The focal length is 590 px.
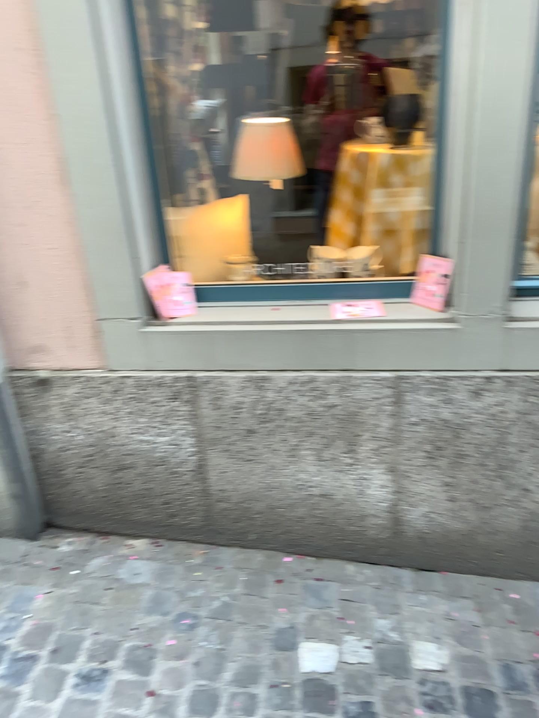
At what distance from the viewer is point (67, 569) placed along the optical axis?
6.49 ft

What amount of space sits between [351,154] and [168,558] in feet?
5.06

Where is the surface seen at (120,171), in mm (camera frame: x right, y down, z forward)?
(-410, -501, 1653)

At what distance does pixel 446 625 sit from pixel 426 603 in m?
0.09

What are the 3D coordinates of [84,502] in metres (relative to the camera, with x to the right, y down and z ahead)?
(-0.65, 0.54, 2.11)

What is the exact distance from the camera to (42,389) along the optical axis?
195cm

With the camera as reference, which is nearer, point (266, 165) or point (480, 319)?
point (480, 319)

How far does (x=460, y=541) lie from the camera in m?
1.96

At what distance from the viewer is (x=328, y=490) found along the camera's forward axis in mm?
1948

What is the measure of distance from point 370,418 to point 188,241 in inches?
32.1

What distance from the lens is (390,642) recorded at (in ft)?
5.74

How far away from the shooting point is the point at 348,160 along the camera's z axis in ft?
6.90

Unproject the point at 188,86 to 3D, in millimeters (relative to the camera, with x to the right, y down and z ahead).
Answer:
(-263, -868, 1952)

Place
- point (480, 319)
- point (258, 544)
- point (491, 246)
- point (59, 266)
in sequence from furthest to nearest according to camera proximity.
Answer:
point (258, 544) > point (59, 266) > point (480, 319) > point (491, 246)

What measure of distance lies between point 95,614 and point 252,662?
508 mm

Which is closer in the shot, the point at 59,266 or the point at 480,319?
the point at 480,319

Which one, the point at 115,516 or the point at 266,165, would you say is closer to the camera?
the point at 266,165

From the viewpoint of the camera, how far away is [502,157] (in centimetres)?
146

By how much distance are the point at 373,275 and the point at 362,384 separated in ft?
1.65

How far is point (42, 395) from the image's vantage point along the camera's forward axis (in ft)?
6.42

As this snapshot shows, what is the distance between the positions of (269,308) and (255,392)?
27 centimetres

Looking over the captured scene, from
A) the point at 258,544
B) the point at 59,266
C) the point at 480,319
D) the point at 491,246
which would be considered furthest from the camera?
the point at 258,544

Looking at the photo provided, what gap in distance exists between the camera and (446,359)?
67.7 inches
